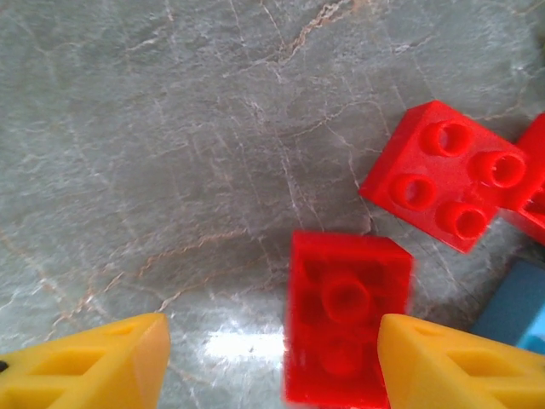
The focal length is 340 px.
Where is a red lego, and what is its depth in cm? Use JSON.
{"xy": [444, 174], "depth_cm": 9.0}
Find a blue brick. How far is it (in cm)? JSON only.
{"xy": [512, 319], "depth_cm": 10.0}
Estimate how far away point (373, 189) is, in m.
0.097
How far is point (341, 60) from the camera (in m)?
0.104
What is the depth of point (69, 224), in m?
0.117
